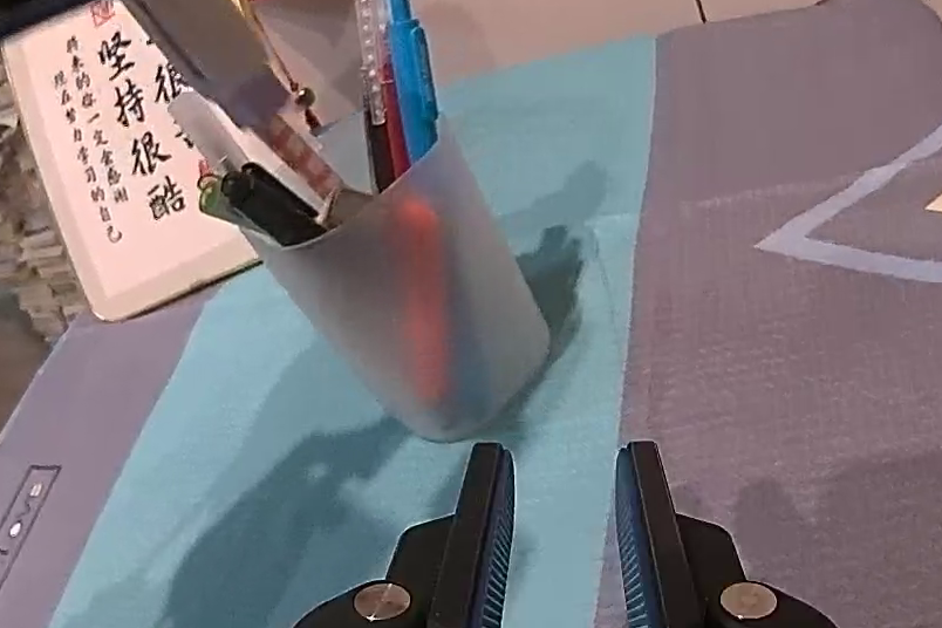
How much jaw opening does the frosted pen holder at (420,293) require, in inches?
2.5
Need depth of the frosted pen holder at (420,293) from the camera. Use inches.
8.2
